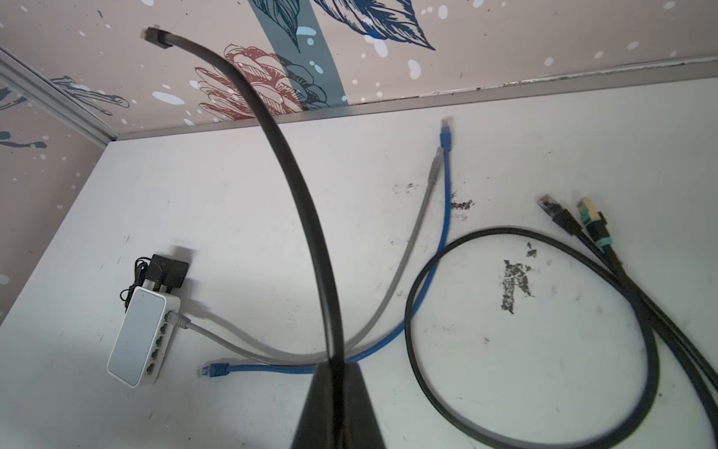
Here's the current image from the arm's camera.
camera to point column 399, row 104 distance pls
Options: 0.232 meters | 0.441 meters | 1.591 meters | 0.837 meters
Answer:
0.441 meters
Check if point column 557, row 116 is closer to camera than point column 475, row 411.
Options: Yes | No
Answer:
No
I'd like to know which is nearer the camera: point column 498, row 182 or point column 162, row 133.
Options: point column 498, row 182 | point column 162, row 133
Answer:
point column 498, row 182
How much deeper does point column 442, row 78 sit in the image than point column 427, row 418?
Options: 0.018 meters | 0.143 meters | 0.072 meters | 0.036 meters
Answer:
0.143 meters
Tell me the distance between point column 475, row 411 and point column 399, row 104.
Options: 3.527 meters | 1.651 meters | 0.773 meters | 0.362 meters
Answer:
0.362 meters
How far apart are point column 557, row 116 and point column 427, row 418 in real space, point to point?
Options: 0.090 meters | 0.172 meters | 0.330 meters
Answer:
0.330 meters
